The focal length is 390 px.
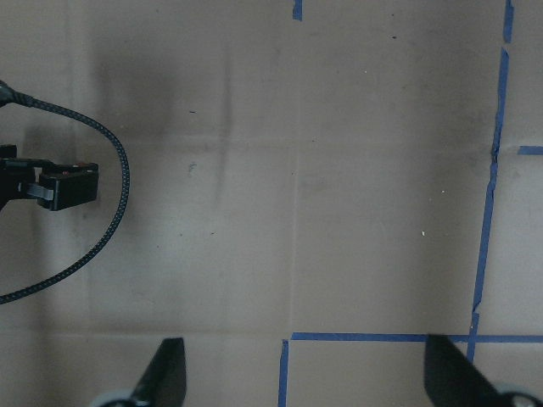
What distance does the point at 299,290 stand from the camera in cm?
48.1

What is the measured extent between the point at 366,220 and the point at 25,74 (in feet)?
1.374

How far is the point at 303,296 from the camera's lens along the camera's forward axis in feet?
1.584

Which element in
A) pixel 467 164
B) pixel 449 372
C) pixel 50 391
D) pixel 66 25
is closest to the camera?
pixel 449 372

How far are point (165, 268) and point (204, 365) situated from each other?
0.136m

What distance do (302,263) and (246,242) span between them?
0.236ft

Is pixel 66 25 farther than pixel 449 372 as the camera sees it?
Yes

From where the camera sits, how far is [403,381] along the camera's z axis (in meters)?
0.507

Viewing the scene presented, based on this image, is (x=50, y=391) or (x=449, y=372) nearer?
(x=449, y=372)

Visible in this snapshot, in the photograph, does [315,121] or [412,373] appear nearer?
[315,121]

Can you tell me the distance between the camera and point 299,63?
17.14 inches

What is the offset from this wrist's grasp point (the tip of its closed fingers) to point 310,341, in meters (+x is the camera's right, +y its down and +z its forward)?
(0.035, 0.113, 0.333)

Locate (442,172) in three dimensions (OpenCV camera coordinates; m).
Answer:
(0.198, -0.038, 0.461)

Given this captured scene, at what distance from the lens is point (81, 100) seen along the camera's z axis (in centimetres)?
43.7

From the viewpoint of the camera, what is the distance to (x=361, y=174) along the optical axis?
0.459 metres

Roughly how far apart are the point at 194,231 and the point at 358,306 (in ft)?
0.722

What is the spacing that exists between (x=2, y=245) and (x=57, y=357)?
15.3 cm

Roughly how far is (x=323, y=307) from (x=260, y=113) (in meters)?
0.246

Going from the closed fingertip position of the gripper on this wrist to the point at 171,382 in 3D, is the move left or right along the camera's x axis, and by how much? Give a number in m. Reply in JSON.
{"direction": "left", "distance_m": 0.045}

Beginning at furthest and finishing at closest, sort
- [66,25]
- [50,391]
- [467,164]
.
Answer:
[50,391] → [467,164] → [66,25]

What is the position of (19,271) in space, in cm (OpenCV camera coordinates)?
(-30.2, 8.0, 46.8)

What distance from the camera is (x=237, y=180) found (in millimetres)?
456

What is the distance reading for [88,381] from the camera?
1.626 ft

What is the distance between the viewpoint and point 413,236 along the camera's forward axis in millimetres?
473

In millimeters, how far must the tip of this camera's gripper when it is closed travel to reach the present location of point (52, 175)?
305

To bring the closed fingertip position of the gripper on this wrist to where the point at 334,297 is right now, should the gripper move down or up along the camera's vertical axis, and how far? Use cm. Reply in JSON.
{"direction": "down", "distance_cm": 5.6}

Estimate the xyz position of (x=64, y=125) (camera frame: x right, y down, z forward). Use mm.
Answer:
(-234, -90, 441)
